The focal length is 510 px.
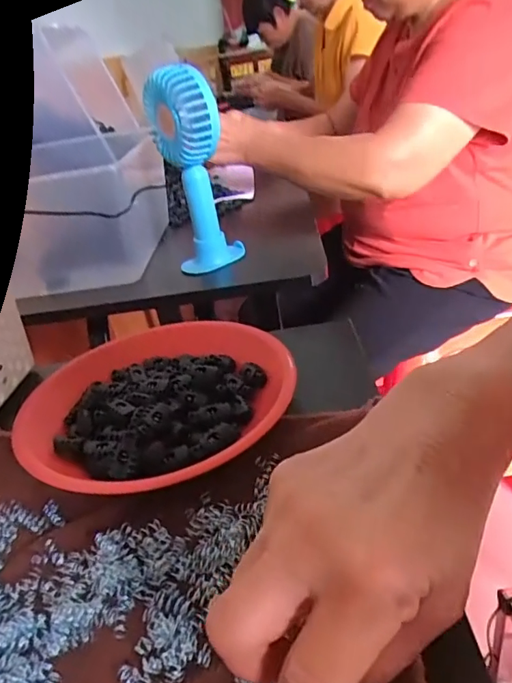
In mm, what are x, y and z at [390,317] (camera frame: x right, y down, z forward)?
(234, -42, 889)

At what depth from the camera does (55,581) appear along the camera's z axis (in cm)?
26.2

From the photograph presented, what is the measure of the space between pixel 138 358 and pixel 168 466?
0.15 metres

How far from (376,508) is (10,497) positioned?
24.9cm

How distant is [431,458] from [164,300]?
440mm

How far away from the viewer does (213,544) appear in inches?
10.39

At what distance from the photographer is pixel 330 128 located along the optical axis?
3.696ft

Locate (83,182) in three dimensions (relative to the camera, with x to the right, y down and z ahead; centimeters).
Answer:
(-18.6, -17.2, 54.8)

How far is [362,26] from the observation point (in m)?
1.23

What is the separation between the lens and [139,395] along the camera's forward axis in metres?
0.35

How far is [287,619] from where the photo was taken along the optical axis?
17.8cm

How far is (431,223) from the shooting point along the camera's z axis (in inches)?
33.32

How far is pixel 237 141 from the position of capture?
818mm

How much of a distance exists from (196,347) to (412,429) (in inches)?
9.97

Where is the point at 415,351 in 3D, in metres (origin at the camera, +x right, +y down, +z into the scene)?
(0.281, 0.017, 0.898)

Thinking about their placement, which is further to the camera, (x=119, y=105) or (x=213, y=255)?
(x=119, y=105)

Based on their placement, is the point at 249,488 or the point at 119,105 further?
the point at 119,105

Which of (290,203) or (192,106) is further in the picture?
(290,203)

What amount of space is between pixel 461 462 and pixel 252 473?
0.14 metres

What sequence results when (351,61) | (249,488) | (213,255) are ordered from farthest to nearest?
(351,61), (213,255), (249,488)

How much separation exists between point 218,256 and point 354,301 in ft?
1.12

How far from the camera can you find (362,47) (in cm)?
132.6

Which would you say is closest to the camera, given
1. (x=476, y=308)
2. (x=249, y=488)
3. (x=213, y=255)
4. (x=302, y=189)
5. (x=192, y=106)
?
(x=249, y=488)
